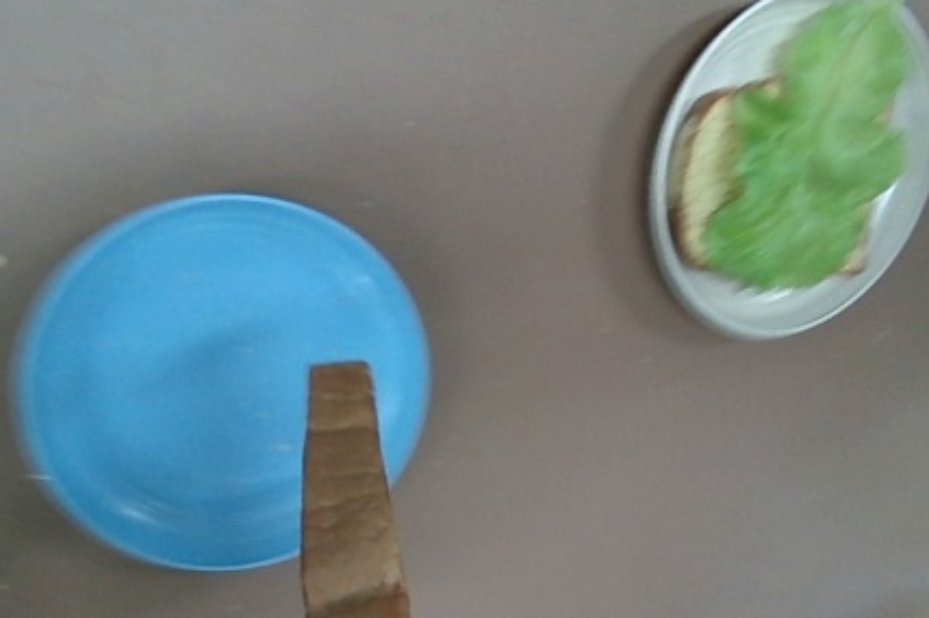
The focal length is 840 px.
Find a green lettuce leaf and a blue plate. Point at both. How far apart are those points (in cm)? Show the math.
Green lettuce leaf: pixel (819, 144), depth ≈ 47.9 cm
Blue plate: pixel (172, 343), depth ≈ 42.1 cm
Difference across the image ≈ 37.3 cm
Depth difference = 47.9 - 42.1 = 5.8 cm
Distance = √(difference across the image² + depth difference²) = √(37.3² + 5.8²) = 37.7 cm
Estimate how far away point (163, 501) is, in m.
0.45
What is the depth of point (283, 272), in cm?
42.4
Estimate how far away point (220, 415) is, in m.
0.44
